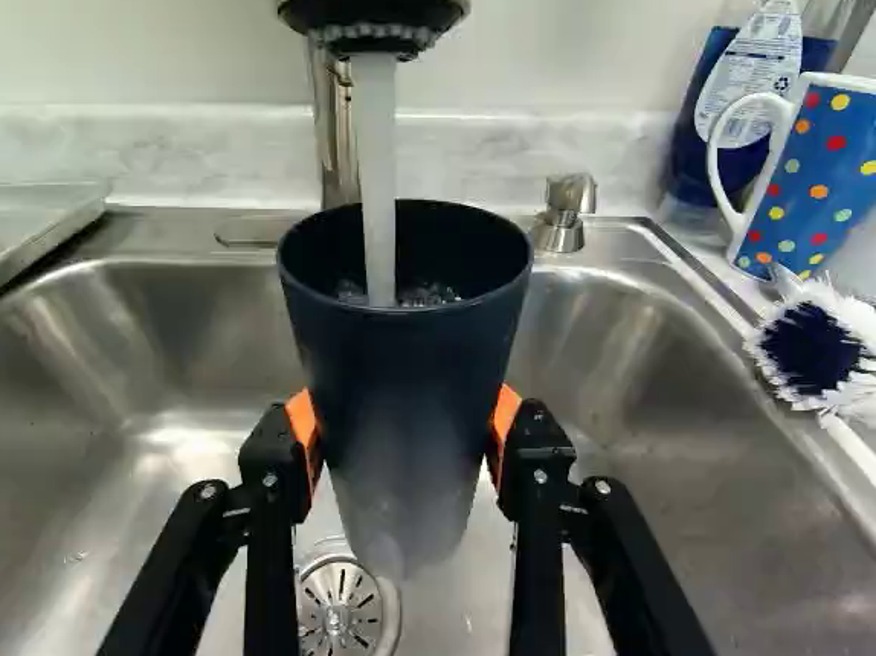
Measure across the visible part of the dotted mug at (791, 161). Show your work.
Physical size: about 13.1 cm
Edge pixels: (791, 93), (791, 270)
Apparent size = 270 - 93 = 177 px
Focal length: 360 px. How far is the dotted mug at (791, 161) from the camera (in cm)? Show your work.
Distance = focal length * physical size / apparent size = 360 * 13.1 / 177 = 26.6 cm
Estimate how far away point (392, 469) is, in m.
0.11
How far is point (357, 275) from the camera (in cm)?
13.8
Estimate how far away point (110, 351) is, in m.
0.34
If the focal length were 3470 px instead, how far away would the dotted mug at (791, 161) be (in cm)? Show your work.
Distance = focal length * physical size / apparent size = 3470 * 13.1 / 177 = 256.8 cm
